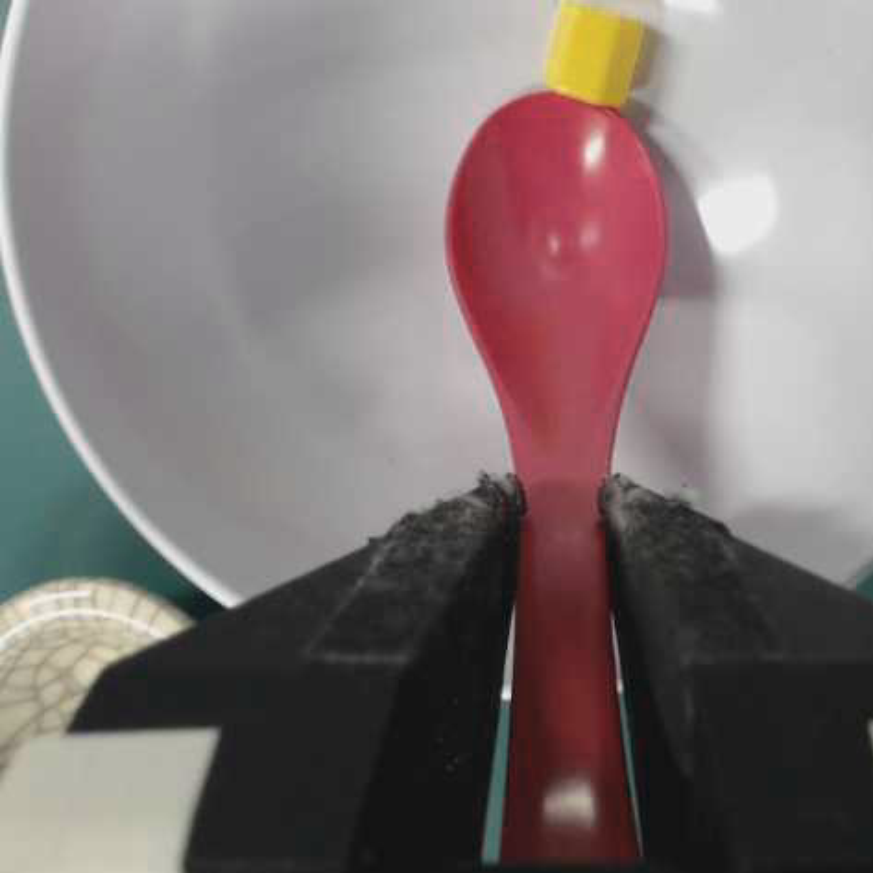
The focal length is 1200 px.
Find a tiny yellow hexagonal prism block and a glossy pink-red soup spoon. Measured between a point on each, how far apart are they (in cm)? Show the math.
Tiny yellow hexagonal prism block: at (595, 48), depth: about 20.1 cm
Glossy pink-red soup spoon: at (556, 277), depth: about 19.4 cm
Offset across the image: about 4.0 cm
Depth offset = 20.1 - 19.4 = 0.7 cm
Distance = sqrt(offset across the image^2 + depth offset^2) = sqrt(4.0^2 + 0.7^2) = 4.1 cm
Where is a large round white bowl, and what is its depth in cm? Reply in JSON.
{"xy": [224, 277], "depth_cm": 21.1}
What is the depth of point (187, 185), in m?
0.207
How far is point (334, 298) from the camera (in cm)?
22.1
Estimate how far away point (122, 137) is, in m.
0.197
